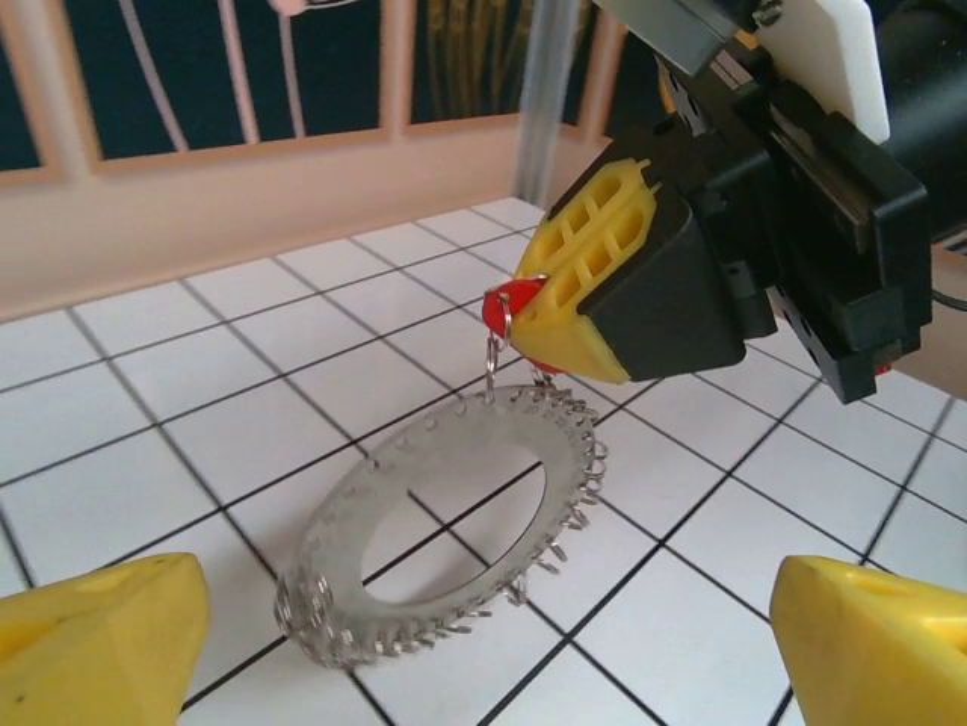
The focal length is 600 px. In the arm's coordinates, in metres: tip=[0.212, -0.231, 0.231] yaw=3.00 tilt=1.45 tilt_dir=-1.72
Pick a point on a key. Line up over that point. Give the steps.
Key: pixel (499, 307)
Going straight down, the gripper lands: below the image
Gap right in the image: about 0.004 m
Gap up in the image: about 0.105 m
Image right, in the arm's axes = (cos(yaw), sin(yaw)) = (cos(3.00), sin(3.00)) = (-0.990, 0.141)
Image up, in the arm's axes = (-sin(yaw), cos(yaw)) = (-0.141, -0.990)
Move = gap right * image right + gap up * image up = 0.004 * (-0.990, 0.141) + 0.105 * (-0.141, -0.990) = (-0.019, -0.103) m
Target = tip + move = (0.212, -0.231) + (-0.019, -0.103) = (0.193, -0.334) m
Length of the move = sqrt((-0.019)^2 + (-0.103)^2) = 0.105 m
Lined up before the move (within 0.02 m)? 0.105 >= 0.02, so no
